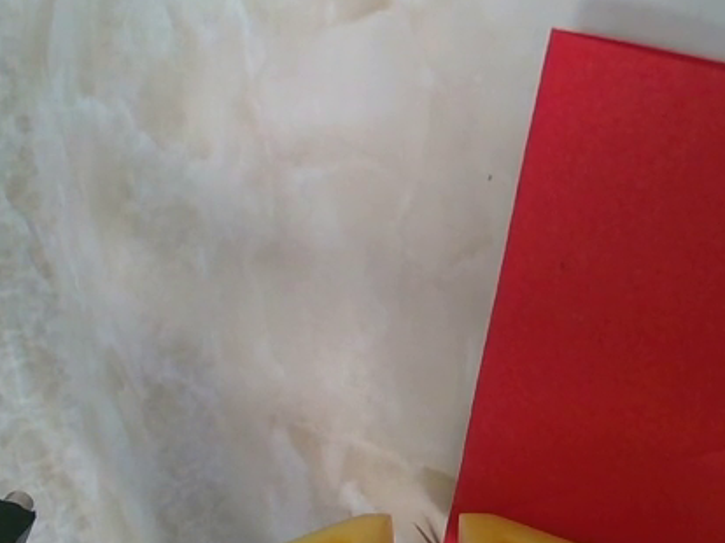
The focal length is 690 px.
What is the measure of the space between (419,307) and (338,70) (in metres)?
0.036

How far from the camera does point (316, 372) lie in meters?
0.118

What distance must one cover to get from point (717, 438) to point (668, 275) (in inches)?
0.63

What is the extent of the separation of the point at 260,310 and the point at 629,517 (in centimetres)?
7.8

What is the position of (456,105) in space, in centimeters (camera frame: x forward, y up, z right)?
(8.4, 2.0, 1.2)

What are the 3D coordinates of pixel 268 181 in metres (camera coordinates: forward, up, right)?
(0.119, 0.015, -0.016)

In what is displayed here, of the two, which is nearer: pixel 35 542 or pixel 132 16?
pixel 132 16

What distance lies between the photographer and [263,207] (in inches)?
4.80

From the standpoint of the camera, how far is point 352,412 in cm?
11.2

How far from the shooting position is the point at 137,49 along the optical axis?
5.91 inches

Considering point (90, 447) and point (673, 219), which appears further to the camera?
point (90, 447)

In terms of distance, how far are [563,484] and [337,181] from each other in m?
0.054

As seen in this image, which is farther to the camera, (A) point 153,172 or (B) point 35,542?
(B) point 35,542

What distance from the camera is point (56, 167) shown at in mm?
206

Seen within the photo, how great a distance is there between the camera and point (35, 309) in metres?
0.251

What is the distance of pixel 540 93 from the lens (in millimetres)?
71

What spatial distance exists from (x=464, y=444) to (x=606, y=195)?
38mm

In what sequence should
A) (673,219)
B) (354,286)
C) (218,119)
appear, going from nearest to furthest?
(673,219) → (354,286) → (218,119)

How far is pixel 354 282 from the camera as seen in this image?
0.346ft

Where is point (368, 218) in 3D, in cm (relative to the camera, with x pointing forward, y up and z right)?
(10.0, 0.8, 0.1)

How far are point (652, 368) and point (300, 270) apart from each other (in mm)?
65

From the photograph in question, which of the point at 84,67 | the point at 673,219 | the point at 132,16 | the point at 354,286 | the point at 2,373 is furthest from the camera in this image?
the point at 2,373

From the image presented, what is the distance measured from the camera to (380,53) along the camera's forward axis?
0.093 meters
